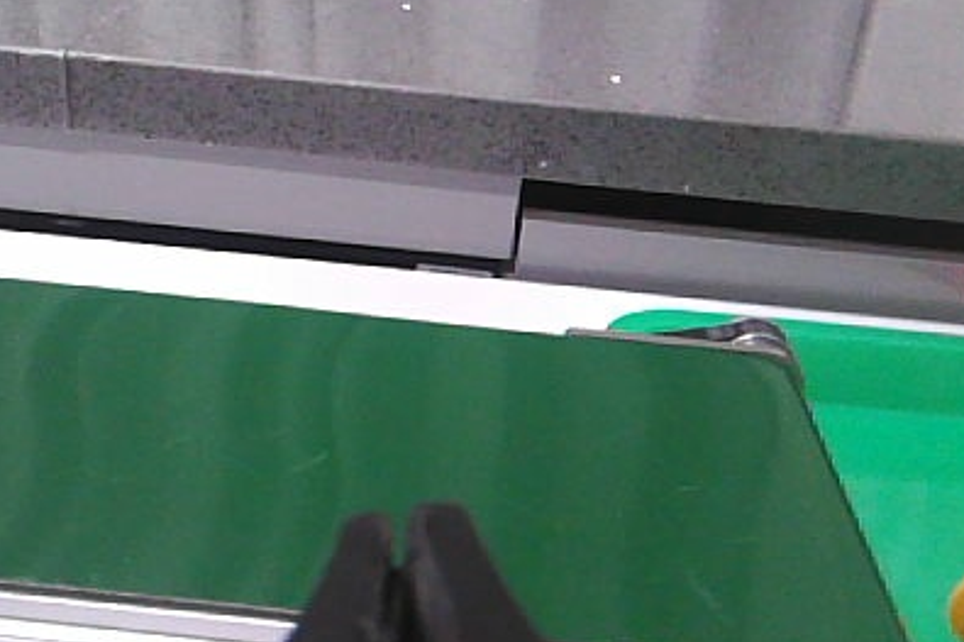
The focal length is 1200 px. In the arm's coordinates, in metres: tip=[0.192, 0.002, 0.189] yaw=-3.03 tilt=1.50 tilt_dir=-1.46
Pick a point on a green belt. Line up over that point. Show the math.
Green belt: pixel (213, 438)
Going straight down, the gripper lands: below the picture
Gap right in the picture ≈ -0.056 m
Gap up in the picture ≈ 0.194 m
Picture right, in the arm's axes = (cos(yaw), sin(yaw)) = (cos(-3.03), sin(-3.03)) = (-0.994, -0.111)
Picture up, in the arm's axes = (-sin(yaw), cos(yaw)) = (0.111, -0.994)
Move = gap right × picture right + gap up × picture up = -0.056 × (-0.994, -0.111) + 0.194 × (0.111, -0.994) = (0.077, -0.187) m
Goal = tip + move = (0.192, 0.002) + (0.077, -0.187) = (0.269, -0.185) m
Distance to move = √(0.077² + (-0.187)²) = 0.202 m
Lined up before moving (within 0.02 m)? 0.202 ≥ 0.02, so no
